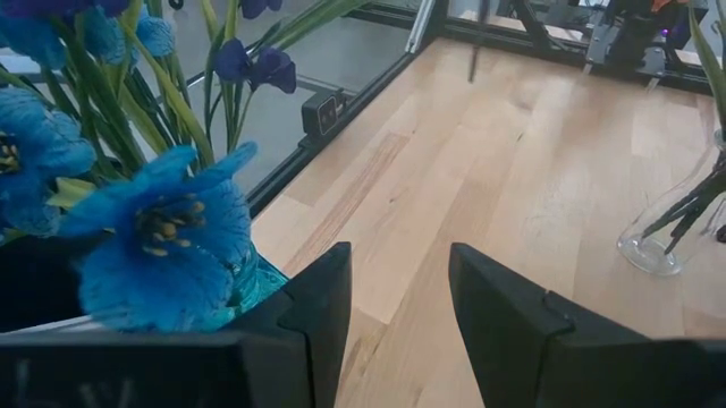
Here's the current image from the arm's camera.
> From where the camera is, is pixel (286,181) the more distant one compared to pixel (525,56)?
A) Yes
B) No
B)
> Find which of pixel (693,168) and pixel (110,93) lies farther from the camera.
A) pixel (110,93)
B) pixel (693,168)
B)
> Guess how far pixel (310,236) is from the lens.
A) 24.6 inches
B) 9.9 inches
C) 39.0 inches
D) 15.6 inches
D)
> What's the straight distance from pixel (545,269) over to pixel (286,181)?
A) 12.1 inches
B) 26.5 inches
A)
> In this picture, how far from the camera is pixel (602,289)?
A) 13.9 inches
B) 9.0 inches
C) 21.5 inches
A)
